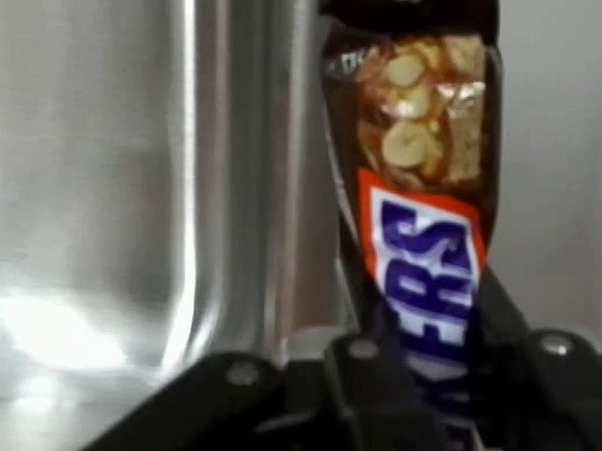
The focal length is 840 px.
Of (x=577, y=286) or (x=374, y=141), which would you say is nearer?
(x=374, y=141)

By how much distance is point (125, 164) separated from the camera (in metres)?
0.35

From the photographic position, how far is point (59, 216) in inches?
14.12

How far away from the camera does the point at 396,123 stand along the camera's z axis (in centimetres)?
14.3

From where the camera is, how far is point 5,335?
373 millimetres

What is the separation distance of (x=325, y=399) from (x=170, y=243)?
9.66 inches

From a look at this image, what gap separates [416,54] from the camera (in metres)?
0.14

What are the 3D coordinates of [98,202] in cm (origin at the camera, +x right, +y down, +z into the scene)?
(-8.6, -1.0, 35.6)

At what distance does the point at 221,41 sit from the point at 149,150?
57 mm

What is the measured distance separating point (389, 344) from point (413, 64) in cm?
4.7

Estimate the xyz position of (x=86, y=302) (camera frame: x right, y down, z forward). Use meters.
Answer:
(-0.095, 0.034, 0.371)

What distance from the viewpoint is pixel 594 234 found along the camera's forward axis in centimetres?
25.4

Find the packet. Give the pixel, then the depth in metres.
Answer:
(419,183), 0.145 metres

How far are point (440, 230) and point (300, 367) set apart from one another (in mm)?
35

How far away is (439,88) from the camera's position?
0.14 meters

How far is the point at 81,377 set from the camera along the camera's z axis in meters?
0.37

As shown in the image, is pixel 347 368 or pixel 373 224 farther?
pixel 373 224

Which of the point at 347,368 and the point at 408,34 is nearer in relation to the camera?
the point at 347,368
